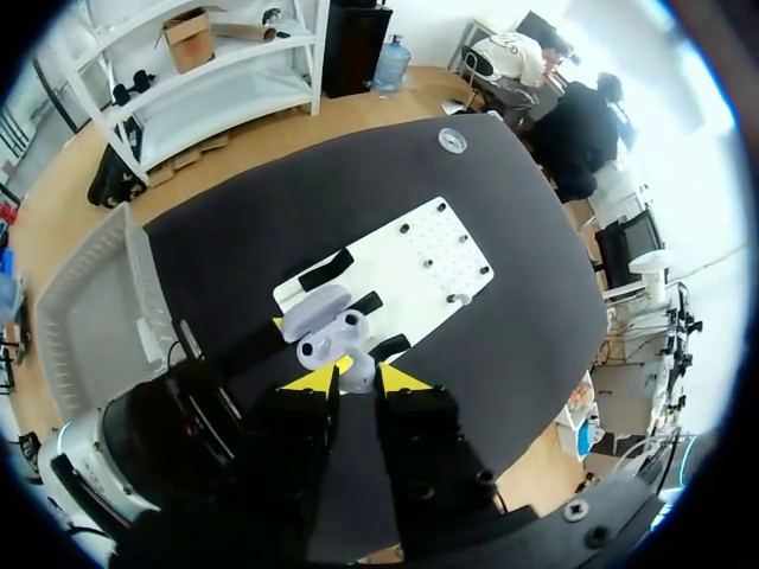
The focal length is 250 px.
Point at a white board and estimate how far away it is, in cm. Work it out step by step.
Location: (388, 267)
Opposite edges: (382, 226), (438, 327)
Size in the image = sqrt((438 - 382)^2 + (327 - 226)^2) = 115 px
True size: about 16.1 cm
Depth = focal length * true size / size in the image = 250 * 16.1 / 115 = 35.0 cm
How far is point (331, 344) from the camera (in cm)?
15.1
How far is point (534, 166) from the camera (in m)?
0.493
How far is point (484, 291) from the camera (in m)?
0.365
